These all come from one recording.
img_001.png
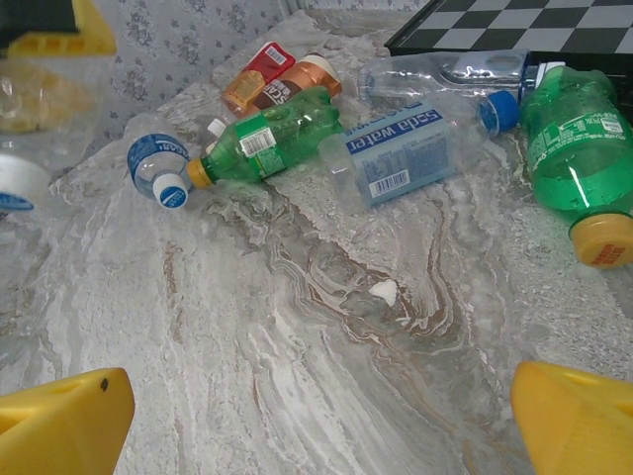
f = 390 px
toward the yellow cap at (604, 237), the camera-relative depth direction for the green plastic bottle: closer
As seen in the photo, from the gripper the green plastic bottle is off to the left.
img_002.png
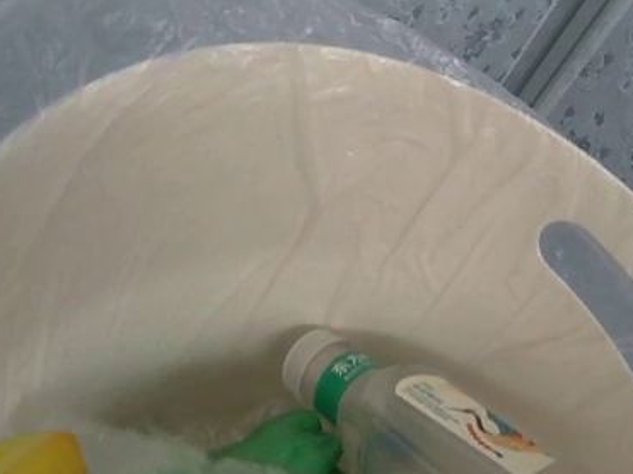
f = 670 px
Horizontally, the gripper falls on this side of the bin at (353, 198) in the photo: right
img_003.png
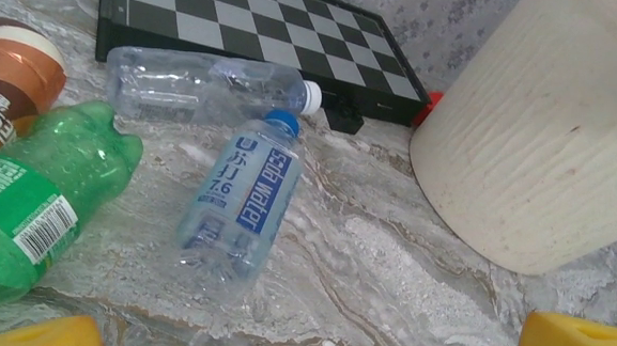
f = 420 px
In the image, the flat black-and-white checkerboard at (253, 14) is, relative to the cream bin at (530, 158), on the left.
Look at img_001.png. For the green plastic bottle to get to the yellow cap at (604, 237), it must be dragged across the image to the right.
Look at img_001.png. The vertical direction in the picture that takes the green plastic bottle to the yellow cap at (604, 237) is down.
